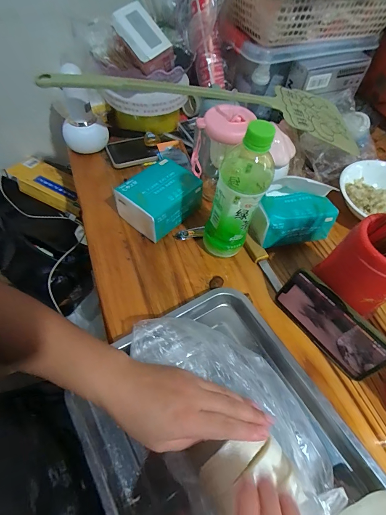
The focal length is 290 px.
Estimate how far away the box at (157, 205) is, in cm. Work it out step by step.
Endpoints: (126, 222), (190, 171)
True size ≈ 13.9 cm
Size in pixels = √((190 - 126)² + (222 - 171)²) = 82 px
Depth = focal length × true size / size in pixels = 290 × 13.9 / 82 = 49.2 cm
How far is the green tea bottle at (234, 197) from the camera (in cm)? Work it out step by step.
Endpoints: (267, 122), (211, 255)
True size ≈ 19.7 cm
Size in pixels = √((267 - 211)² + (255 - 122)²) = 144 px
Depth = focal length × true size / size in pixels = 290 × 19.7 / 144 = 39.7 cm
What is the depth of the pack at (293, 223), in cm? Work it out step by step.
Endpoints: (250, 223), (338, 216)
True size ≈ 14.0 cm
Size in pixels = √((338 - 250)² + (223 - 216)²) = 88 px
Depth = focal length × true size / size in pixels = 290 × 14.0 / 88 = 46.1 cm
